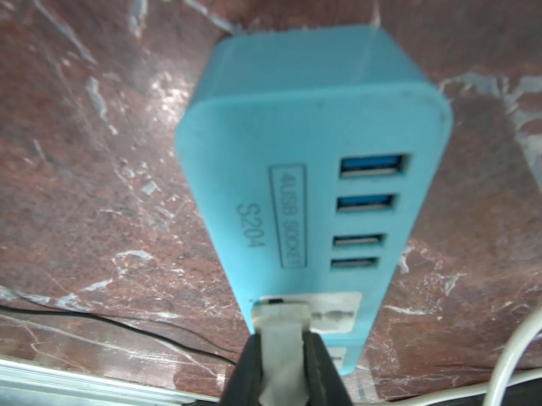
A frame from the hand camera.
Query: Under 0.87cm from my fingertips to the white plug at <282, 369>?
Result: No
